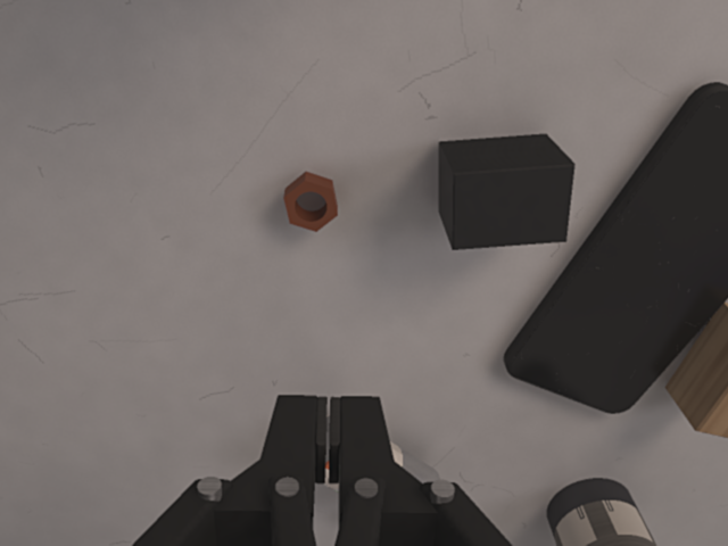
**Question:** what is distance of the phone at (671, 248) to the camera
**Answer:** 268 millimetres

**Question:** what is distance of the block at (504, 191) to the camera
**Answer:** 223 millimetres

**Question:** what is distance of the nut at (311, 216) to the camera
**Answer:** 256 millimetres

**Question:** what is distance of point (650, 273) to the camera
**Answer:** 273 millimetres

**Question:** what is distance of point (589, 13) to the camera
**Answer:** 228 millimetres

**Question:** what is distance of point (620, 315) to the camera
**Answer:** 283 millimetres

